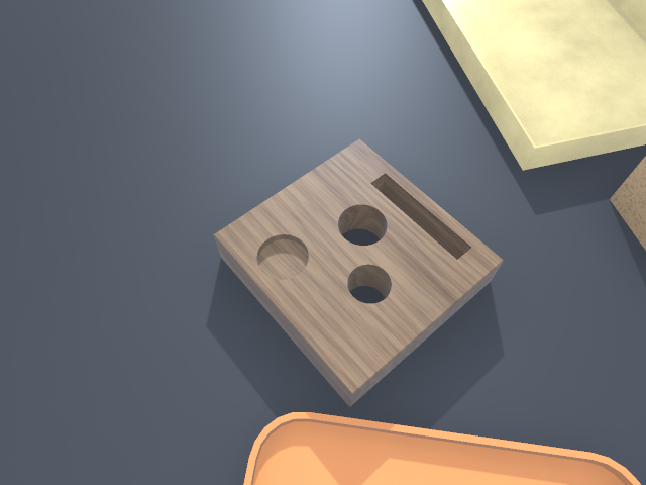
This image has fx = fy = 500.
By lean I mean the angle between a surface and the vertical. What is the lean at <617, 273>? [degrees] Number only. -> 90
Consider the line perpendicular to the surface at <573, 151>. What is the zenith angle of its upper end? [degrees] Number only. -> 90
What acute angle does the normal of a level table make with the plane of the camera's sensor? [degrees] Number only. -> 59
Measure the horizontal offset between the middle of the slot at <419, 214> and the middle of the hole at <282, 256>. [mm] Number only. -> 90
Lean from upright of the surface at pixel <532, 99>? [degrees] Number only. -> 90
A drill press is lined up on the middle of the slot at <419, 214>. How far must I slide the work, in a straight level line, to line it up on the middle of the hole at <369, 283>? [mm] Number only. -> 59
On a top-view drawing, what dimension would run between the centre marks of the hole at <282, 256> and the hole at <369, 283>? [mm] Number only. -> 54
